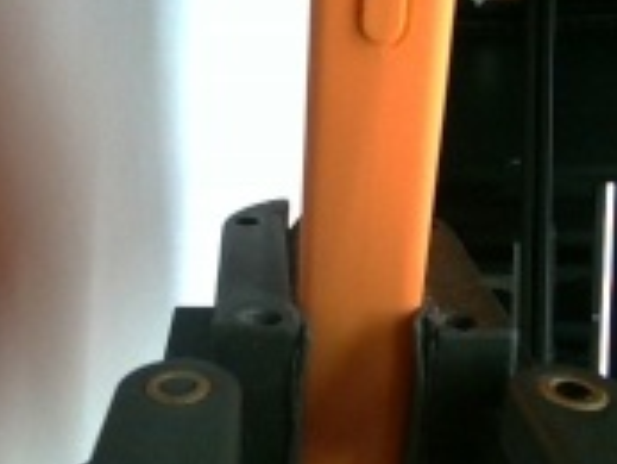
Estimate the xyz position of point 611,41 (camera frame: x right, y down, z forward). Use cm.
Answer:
(66.1, -42.0, 173.4)

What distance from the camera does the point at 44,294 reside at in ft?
0.493

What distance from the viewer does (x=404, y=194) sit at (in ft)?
0.245

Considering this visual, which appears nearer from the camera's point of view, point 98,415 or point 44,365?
point 44,365

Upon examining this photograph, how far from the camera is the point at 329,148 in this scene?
73 millimetres

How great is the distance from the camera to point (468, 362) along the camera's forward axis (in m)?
0.076

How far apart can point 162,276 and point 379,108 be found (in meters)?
0.137

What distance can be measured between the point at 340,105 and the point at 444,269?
0.083 feet

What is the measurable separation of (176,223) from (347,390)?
0.440 ft

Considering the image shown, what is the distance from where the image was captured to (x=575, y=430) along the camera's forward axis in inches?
2.56

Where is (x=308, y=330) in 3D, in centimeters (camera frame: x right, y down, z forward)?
(0.0, 1.0, 7.9)

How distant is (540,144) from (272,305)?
3.883 feet

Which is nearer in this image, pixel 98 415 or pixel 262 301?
pixel 262 301

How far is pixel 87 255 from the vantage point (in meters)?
0.165

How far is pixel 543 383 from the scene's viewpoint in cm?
7.2

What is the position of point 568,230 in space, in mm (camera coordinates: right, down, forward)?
(593, -5, 1827)

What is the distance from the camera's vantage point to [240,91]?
249 mm

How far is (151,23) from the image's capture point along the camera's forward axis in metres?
0.189

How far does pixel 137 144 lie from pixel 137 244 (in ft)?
0.079

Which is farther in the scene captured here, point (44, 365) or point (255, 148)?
point (255, 148)

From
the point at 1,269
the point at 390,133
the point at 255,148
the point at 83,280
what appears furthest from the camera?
the point at 255,148

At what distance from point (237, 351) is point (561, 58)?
179.8 cm

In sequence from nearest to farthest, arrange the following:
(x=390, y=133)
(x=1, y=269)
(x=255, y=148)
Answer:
1. (x=390, y=133)
2. (x=1, y=269)
3. (x=255, y=148)
